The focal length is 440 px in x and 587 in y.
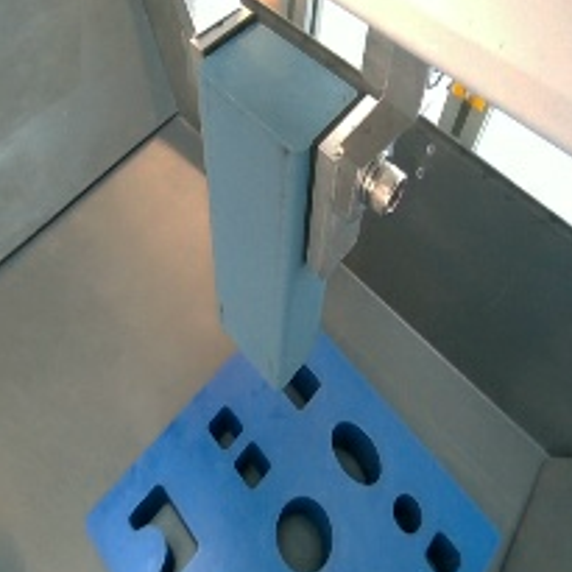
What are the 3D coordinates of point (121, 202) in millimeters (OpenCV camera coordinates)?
(-198, -76, 510)

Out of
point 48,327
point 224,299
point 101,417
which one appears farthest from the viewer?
point 48,327

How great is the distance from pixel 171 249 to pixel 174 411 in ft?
0.479

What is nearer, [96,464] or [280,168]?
[280,168]

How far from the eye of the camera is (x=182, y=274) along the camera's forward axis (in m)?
0.474

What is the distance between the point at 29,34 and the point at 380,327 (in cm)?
46.1

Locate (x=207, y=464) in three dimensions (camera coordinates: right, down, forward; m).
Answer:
(-0.063, 0.107, 0.343)

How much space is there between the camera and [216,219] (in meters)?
0.154

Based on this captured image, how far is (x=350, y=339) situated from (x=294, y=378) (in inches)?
2.94

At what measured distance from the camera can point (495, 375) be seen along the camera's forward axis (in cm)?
43.1

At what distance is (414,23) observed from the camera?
79 millimetres

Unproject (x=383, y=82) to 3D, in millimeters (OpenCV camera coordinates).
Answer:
(23, -36, 106)

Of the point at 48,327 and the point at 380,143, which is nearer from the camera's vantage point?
the point at 380,143

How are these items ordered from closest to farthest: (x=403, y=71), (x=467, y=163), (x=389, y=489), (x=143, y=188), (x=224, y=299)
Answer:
(x=403, y=71), (x=224, y=299), (x=389, y=489), (x=467, y=163), (x=143, y=188)

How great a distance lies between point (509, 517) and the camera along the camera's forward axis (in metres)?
0.400

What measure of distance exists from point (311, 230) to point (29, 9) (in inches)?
19.73

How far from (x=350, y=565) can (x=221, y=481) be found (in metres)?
0.106

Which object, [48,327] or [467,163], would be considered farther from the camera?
[48,327]

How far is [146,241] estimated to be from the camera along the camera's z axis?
0.489 meters

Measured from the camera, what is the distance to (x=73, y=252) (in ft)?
1.555

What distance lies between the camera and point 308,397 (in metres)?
0.417

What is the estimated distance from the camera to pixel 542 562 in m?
0.363

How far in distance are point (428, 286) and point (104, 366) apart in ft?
1.070
